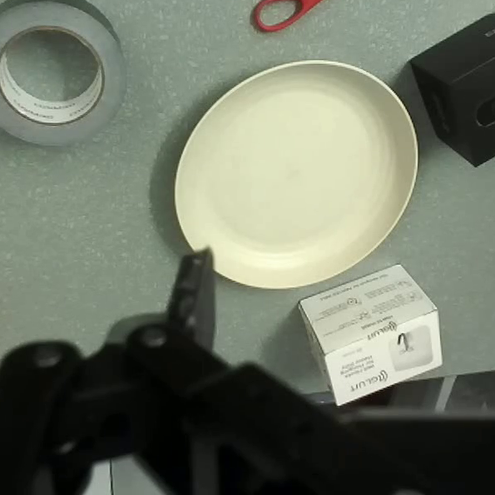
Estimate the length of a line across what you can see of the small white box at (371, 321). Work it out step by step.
Physical size ≈ 12.3 cm
Opposite edges: (356, 279), (395, 383)
Size in pixels = √((395 - 356)² + (383 - 279)²) = 111 px
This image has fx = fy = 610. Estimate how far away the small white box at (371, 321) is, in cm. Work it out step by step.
Distance = focal length × physical size / size in pixels = 610 × 12.3 / 111 = 67.6 cm
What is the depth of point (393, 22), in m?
0.582
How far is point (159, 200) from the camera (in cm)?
61.2
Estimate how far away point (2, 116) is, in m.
0.490
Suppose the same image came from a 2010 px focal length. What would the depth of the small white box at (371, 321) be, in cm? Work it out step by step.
Distance = focal length × physical size / size in pixels = 2010 × 12.3 / 111 = 222.7 cm
